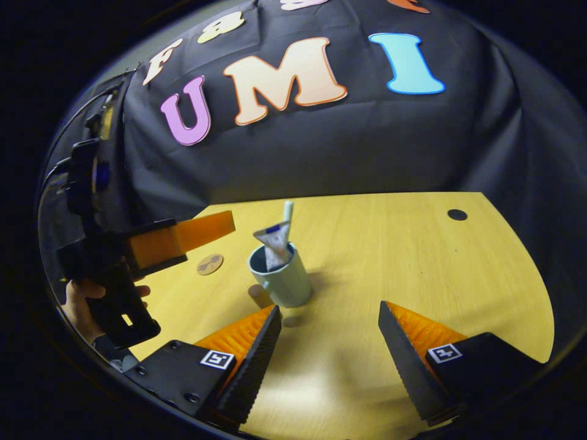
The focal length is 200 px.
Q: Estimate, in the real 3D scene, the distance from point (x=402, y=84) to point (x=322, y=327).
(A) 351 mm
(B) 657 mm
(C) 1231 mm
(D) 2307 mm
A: B
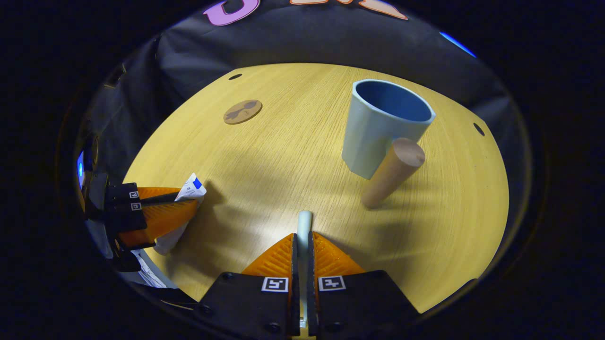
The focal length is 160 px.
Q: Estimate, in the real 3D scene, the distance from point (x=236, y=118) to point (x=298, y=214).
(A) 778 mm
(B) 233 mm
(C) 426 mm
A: B
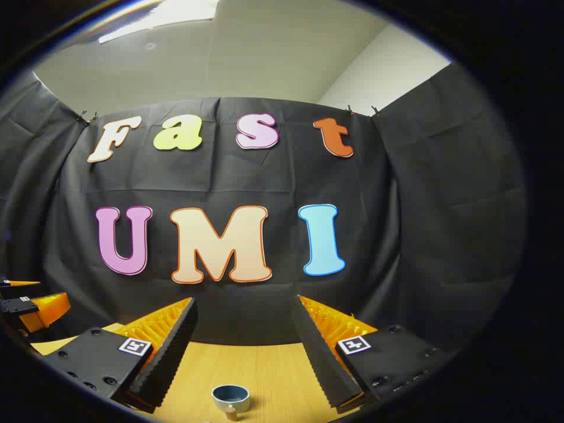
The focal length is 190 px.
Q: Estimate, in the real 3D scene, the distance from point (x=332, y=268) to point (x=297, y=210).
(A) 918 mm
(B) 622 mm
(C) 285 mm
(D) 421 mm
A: C
